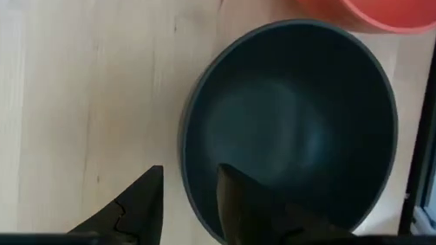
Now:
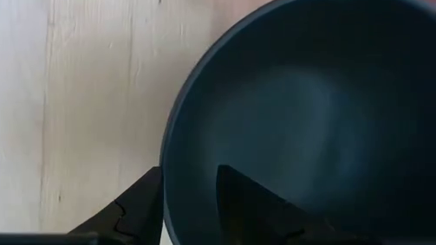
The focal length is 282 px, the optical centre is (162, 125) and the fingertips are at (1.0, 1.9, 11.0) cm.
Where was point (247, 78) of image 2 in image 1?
[240, 85]
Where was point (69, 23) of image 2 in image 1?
[109, 46]
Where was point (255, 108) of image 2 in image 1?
[247, 108]
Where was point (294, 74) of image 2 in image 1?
[272, 83]
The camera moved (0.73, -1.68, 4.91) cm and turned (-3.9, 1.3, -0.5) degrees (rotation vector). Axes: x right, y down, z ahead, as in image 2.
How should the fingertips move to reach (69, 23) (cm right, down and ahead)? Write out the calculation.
Match in image 1: (109, 46)
Lens distortion: small
Corrected for the turn = (109, 46) rotated by (3.9, -1.3, 0.5) degrees = (102, 24)
Shift in x = 102 − 69 = 33 px
Pixels from centre = 102 − 162 = -60 px
Depth = (focal length × move right − pixels from centre × move ahead) ÷ shift = (282 × 0.73 − (-60) × 4.91) ÷ 33 = (205.86 − (-294.6)) ÷ 33 = 500.46 ÷ 33 = 15.2 cm
Right of the camera = (x − centre x) × depth ÷ focal length = (69 − 162) × 15.2 ÷ 282 = -5.0 cm
Down from the camera = (y − centre y) × depth ÷ focal length = (23 − 125) × 15.2 ÷ 282 = -5.5 cm
From the fingertips = (right, down, depth) − fingertips = (-5.0, -5.5, 15.2) − (1.0, 1.9, 11.0) = (-6.0, -7.4, 4.2) cm
Between the fingers? no
